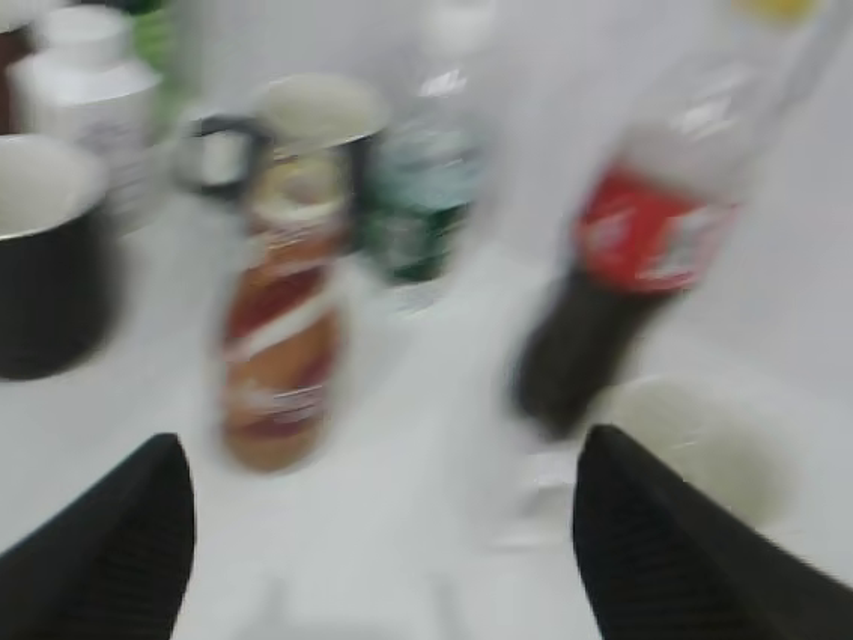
Q1. In the direction the fingers point, how far is the bottle @ (653, 222) ahead of the jaws? Report lengths in inches. Digits only.
A1. 6

Q2. How much do the fingers need to go left or right to get in line with the bottle @ (653, 222)? Report lengths in inches. Digits only. Positive means right.
A2. 4

